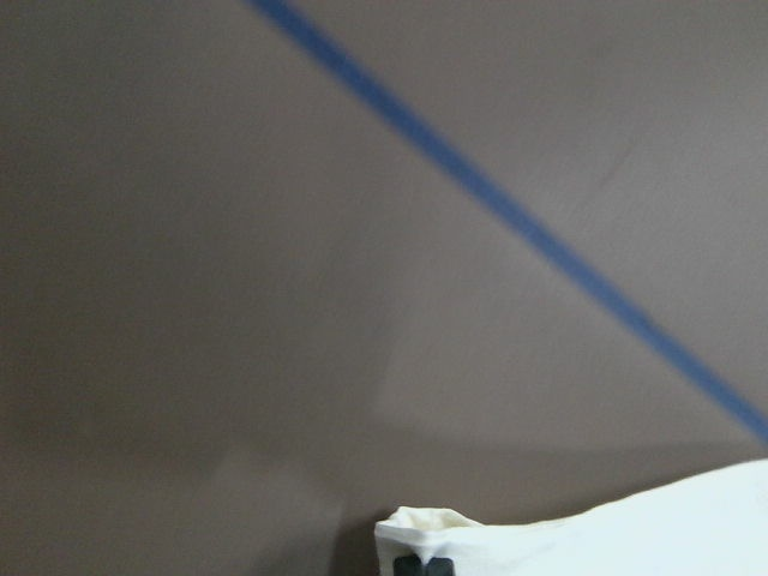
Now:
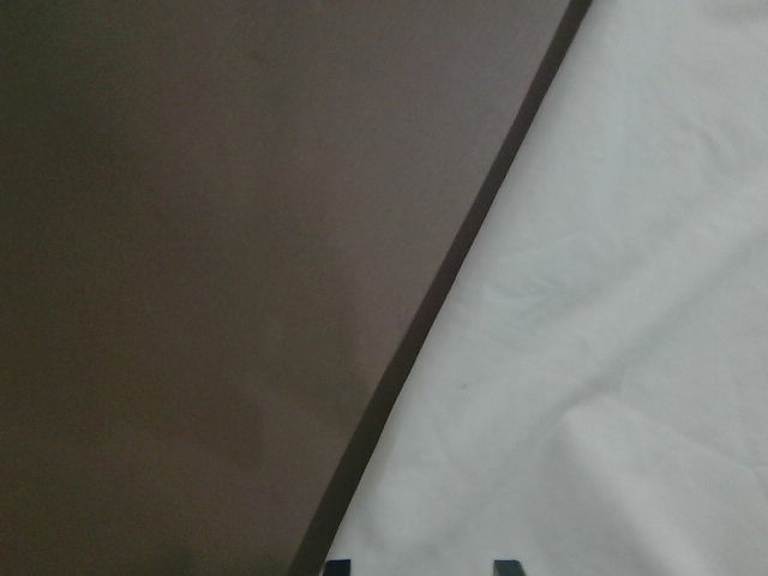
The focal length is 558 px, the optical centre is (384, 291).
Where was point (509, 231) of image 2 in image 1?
out of view
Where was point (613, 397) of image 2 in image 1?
out of view
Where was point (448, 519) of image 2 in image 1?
out of view
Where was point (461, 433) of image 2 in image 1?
out of view
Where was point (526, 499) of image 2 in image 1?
out of view
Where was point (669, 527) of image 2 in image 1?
out of view
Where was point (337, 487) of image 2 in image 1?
out of view
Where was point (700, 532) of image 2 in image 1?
out of view
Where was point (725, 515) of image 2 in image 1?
out of view
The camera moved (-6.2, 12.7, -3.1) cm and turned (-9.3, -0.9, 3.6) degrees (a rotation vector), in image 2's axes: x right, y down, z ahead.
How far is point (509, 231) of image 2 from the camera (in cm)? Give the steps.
Match in image 1: out of view, so can't triangulate
Depth ≈ 22.5 cm
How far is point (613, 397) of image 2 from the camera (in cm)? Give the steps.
Match in image 1: out of view, so can't triangulate
Depth ≈ 23.6 cm
